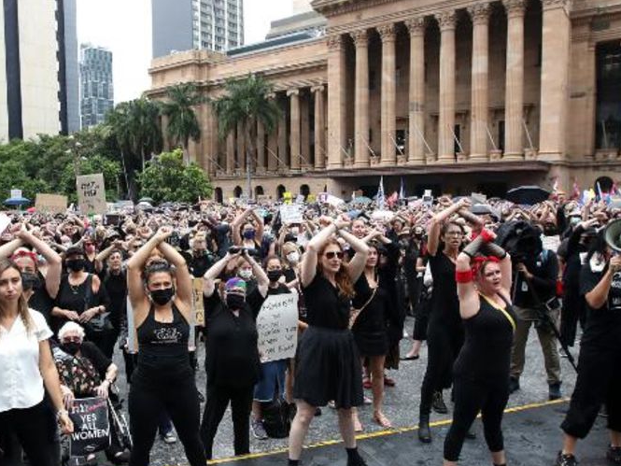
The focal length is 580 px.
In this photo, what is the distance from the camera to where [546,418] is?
641cm

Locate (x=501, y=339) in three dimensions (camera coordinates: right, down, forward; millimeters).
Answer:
(1440, 813, 4573)

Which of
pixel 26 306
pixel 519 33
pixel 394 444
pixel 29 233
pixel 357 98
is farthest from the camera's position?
pixel 357 98

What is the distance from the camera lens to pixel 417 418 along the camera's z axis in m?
6.56

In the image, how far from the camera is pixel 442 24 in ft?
142

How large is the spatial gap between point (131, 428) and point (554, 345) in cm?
520

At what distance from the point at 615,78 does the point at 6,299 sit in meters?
48.5

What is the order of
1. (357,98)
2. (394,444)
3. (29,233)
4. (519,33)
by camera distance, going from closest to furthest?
(29,233) → (394,444) → (519,33) → (357,98)

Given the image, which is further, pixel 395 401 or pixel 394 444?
pixel 395 401

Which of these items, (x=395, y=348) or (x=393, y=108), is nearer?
(x=395, y=348)

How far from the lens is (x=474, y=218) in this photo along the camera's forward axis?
209 inches

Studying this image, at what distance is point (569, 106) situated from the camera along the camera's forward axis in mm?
43538

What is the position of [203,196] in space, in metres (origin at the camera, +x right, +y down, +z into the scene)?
(-8.11, -2.74, 43.31)

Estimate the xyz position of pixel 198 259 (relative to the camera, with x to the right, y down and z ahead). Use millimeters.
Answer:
(-1649, 384, 8428)

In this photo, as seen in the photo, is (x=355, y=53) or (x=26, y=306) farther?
(x=355, y=53)

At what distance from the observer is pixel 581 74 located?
141 ft

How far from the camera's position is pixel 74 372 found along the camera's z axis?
16.1 ft

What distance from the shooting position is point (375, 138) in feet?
164

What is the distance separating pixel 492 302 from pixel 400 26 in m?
44.8

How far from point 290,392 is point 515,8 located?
40221 mm

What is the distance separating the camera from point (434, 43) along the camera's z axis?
47.6 m

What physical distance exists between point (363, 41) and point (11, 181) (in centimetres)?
3384

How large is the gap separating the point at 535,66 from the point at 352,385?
44664 millimetres
